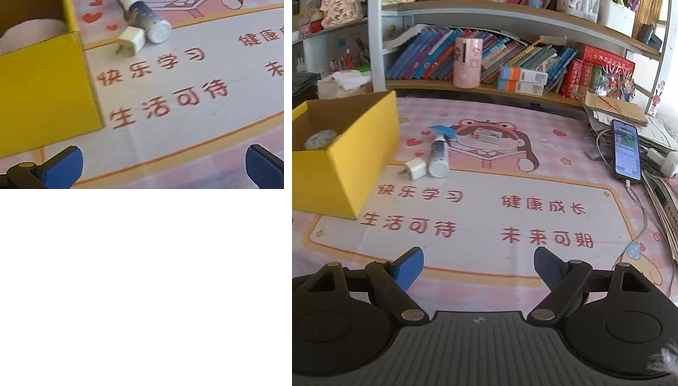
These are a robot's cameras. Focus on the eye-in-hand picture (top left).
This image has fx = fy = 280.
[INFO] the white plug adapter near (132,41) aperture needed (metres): 0.036
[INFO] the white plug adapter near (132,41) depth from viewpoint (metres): 0.338
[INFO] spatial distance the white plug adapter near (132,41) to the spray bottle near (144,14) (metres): 0.055
